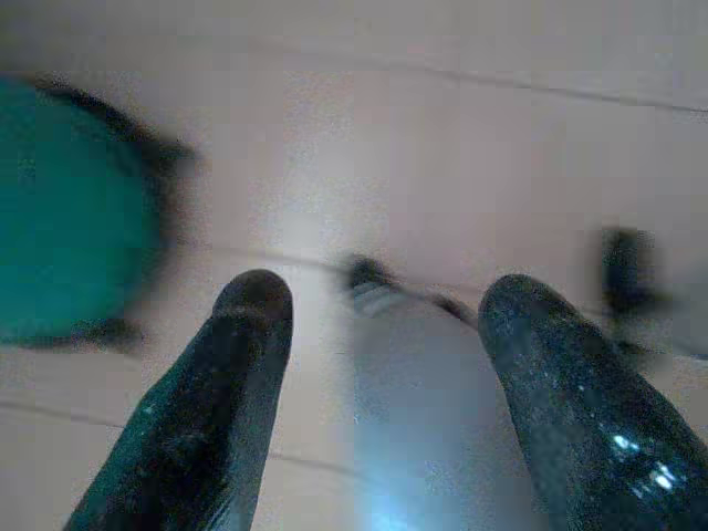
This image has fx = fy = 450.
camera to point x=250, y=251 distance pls 0.631 meters
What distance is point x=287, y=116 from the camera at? 0.615 meters
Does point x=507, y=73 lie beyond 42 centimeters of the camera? yes
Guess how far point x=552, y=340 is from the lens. 0.073 meters
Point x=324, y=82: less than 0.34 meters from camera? no
